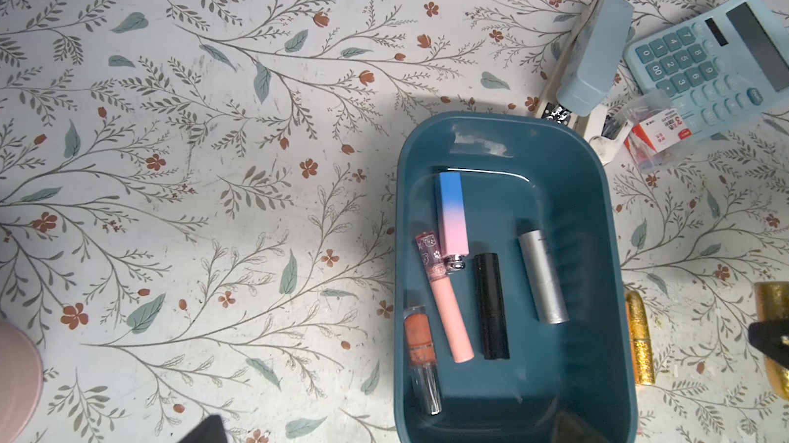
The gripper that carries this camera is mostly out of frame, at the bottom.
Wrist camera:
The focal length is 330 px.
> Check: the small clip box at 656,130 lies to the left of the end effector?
no
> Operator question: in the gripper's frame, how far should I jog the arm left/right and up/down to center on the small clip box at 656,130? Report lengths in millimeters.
right by 262 millimetres, up by 35 millimetres
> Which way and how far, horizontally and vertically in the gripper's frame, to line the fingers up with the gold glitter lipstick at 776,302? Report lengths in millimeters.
right by 250 millimetres, down by 39 millimetres
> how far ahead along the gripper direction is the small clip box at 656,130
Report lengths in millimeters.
about 270 millimetres
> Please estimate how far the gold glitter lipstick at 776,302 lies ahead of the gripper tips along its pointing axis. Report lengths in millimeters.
about 109 millimetres
